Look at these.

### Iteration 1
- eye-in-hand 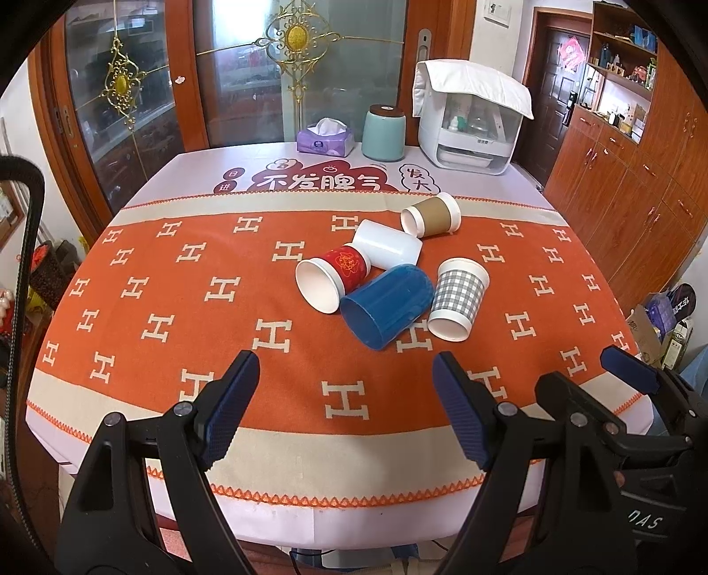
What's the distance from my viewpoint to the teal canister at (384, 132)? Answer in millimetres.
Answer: 612
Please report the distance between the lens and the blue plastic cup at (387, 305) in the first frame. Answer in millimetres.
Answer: 302

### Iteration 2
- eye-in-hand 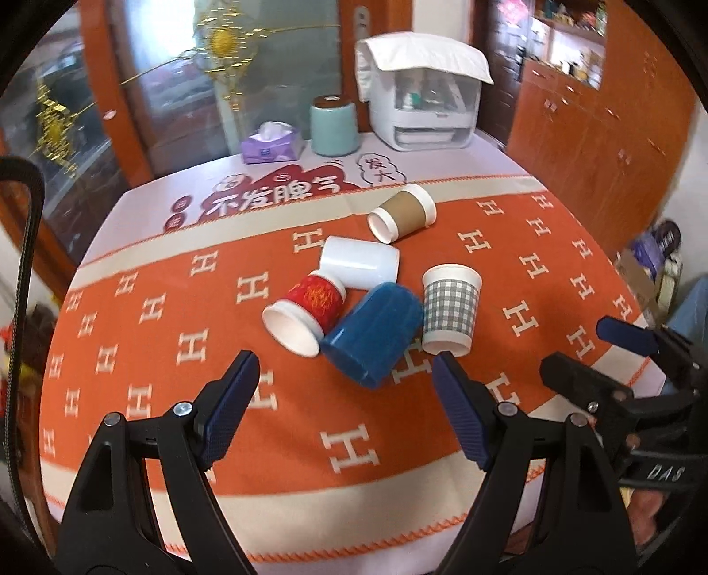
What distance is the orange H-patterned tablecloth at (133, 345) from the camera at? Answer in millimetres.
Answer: 308
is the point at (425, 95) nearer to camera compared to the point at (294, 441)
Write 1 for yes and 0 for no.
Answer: 0
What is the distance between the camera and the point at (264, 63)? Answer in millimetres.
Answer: 533
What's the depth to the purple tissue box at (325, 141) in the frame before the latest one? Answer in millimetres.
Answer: 653
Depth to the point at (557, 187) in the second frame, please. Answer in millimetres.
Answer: 1594
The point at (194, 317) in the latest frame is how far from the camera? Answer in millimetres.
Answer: 341
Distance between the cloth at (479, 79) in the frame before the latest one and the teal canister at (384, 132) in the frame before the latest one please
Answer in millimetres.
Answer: 296
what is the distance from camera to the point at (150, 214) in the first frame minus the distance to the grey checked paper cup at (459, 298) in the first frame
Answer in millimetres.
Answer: 192
